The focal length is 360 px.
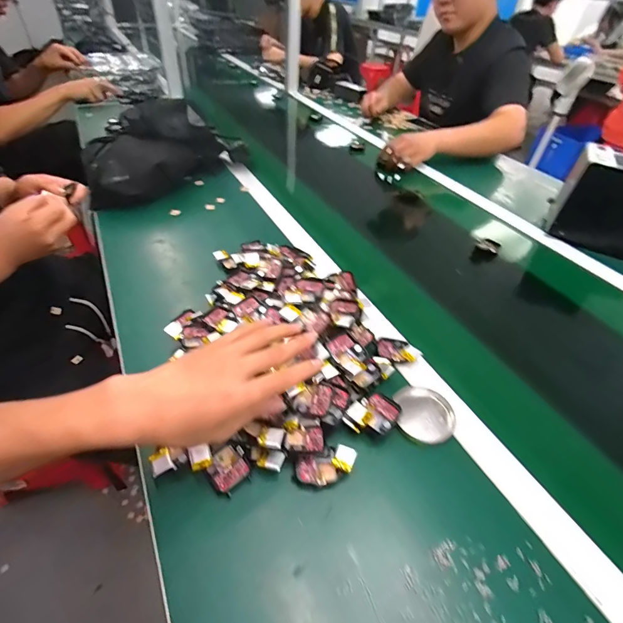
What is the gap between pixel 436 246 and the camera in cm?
144.4

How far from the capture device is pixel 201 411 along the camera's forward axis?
280 mm

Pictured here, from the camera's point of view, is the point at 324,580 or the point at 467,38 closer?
the point at 324,580

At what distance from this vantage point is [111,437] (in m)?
0.273

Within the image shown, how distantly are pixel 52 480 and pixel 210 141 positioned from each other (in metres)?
0.912

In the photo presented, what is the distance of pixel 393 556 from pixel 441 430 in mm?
131

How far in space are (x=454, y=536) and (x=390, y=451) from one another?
86mm

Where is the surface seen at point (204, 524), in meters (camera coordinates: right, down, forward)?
(-0.094, 0.187, 0.319)

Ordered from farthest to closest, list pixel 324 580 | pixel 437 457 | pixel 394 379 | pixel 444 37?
pixel 444 37 > pixel 394 379 > pixel 437 457 > pixel 324 580

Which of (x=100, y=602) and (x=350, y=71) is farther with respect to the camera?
(x=350, y=71)

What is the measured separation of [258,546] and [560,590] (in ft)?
0.808

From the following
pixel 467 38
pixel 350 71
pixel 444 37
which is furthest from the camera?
pixel 350 71

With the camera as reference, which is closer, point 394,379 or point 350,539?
point 350,539

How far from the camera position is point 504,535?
0.318m

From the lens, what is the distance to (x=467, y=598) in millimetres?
286

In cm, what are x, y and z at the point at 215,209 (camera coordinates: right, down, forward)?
(-19.2, -20.5, 72.7)

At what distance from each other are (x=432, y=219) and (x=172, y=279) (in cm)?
112.6

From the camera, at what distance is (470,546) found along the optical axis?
0.311 metres

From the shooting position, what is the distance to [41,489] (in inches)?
37.19

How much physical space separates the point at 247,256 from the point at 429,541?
0.399 m

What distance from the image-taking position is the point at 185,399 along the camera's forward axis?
0.282m

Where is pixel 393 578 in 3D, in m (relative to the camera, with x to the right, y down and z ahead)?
(0.066, 0.214, 0.292)

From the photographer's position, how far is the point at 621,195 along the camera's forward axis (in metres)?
0.621
